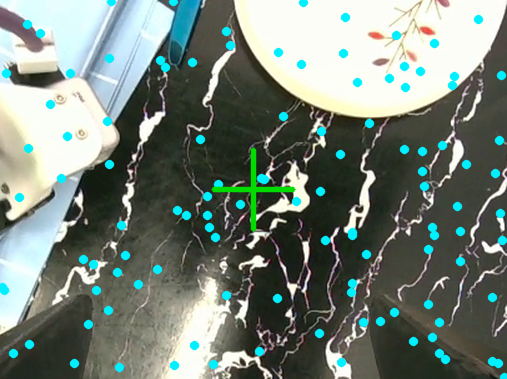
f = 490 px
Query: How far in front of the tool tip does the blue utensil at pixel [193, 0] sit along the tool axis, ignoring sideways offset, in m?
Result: It's 0.311 meters.
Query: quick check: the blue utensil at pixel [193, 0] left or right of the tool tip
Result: Hmm, left.
